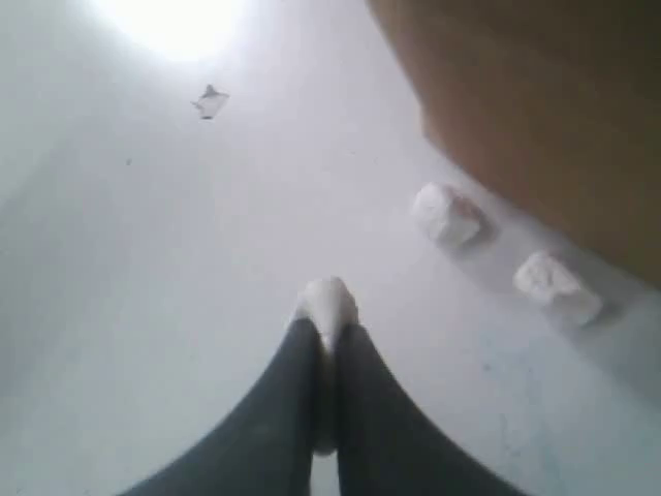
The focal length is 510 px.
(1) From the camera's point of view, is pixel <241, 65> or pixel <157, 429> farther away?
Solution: Pixel <241, 65>
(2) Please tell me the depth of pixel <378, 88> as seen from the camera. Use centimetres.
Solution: 25 centimetres
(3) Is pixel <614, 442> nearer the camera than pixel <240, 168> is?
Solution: Yes
